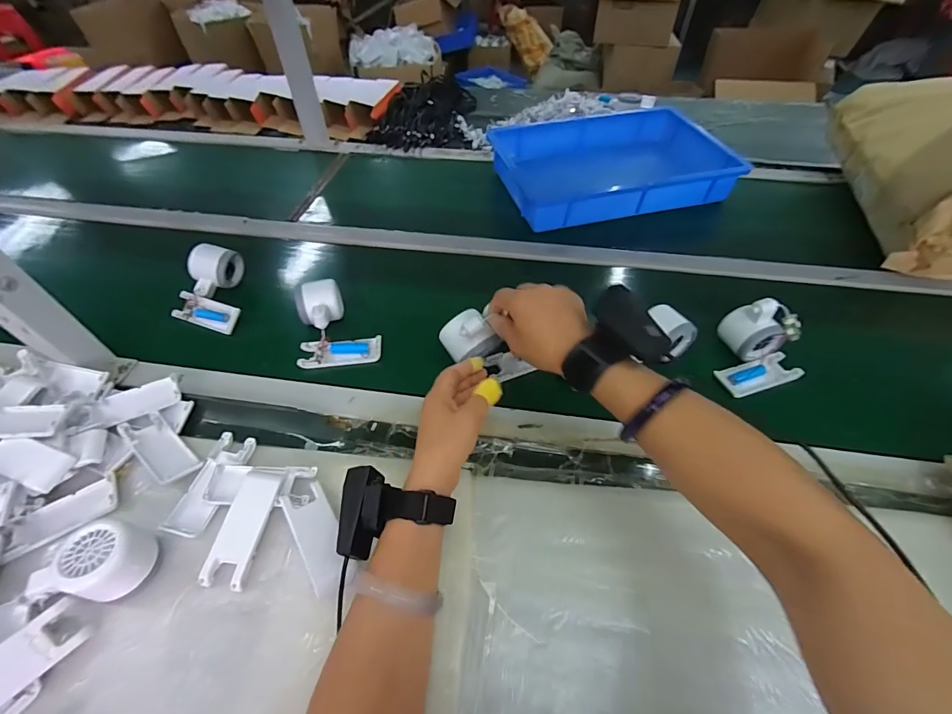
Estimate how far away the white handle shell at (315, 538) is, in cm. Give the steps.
Endpoints: (293, 479), (337, 589)
Real span ≈ 11.0 cm
Apparent span = √((337 - 293)² + (589 - 479)²) = 118 px
Focal length ≈ 410 px
Distance = focal length · real span / apparent span = 410 · 11.0 / 118 = 38.2 cm
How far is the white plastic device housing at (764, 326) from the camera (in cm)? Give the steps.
Endpoints: (727, 347), (794, 314)
Real span ≈ 9.4 cm
Apparent span = √((794 - 727)² + (347 - 314)²) = 75 px
Distance = focal length · real span / apparent span = 410 · 9.4 / 75 = 51.4 cm
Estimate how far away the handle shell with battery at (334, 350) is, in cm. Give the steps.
Endpoints: (297, 360), (381, 351)
Real span ≈ 11.3 cm
Apparent span = √((381 - 297)² + (360 - 351)²) = 84 px
Distance = focal length · real span / apparent span = 410 · 11.3 / 84 = 55.2 cm
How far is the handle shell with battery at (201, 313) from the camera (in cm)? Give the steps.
Endpoints: (172, 310), (233, 330)
Real span ≈ 9.2 cm
Apparent span = √((233 - 172)² + (330 - 310)²) = 64 px
Distance = focal length · real span / apparent span = 410 · 9.2 / 64 = 58.9 cm
